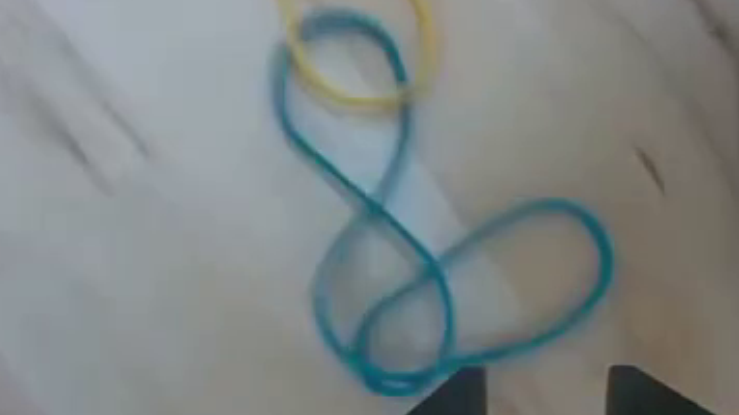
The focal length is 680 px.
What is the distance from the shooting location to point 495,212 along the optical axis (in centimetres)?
14.4

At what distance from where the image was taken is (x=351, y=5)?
5.81 inches

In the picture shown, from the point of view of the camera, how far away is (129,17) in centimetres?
14.4

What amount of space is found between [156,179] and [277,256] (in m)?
0.027

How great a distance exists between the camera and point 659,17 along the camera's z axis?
15.3 centimetres

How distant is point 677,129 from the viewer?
0.490 ft

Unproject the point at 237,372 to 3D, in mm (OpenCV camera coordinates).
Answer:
(-26, 33, 137)

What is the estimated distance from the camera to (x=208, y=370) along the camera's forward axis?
0.447 feet

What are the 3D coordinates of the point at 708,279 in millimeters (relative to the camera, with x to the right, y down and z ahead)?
(79, 16, 145)

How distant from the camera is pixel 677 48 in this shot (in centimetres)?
15.2

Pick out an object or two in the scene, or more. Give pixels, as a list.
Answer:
- blue band [439, 283]

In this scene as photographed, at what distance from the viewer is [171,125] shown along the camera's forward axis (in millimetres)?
142

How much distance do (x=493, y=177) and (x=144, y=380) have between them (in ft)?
0.266

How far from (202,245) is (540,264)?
7.0 cm

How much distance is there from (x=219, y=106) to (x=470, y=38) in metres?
0.054
